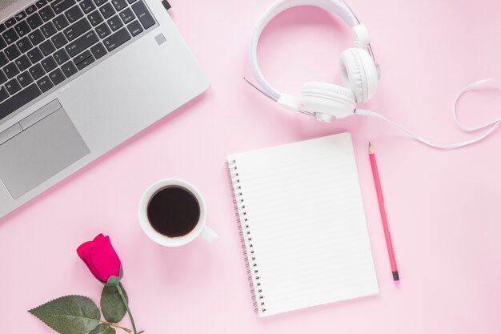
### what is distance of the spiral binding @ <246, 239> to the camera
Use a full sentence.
The spiral binding @ <246, 239> appears at a camera distance of 0.971 m.

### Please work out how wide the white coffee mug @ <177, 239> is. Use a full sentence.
A gripper closing on the white coffee mug @ <177, 239> needs an opening of about 0.083 m.

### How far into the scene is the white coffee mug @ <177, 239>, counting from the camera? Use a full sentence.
The white coffee mug @ <177, 239> lies at roughly 0.925 m from the camera.

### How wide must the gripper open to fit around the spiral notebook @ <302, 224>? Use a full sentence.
The breadth of the spiral notebook @ <302, 224> is about 0.163 m.

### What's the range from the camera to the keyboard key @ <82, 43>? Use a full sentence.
The depth at the keyboard key @ <82, 43> is 0.913 m.

